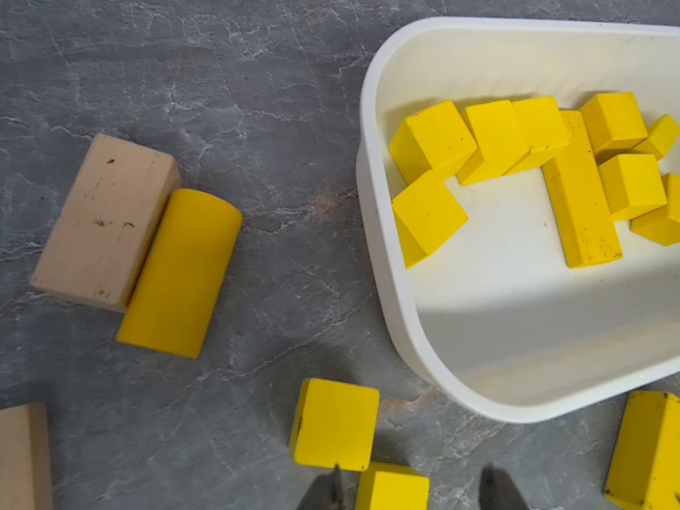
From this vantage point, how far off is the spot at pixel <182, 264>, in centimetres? 18.3 cm
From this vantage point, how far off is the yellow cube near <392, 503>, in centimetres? 17.5 cm
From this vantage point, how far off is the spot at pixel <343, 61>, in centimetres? 25.0 cm
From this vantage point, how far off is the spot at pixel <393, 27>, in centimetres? 26.3 cm
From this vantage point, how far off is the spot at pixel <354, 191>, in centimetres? 23.3 cm
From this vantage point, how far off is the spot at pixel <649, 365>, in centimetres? 16.7 cm
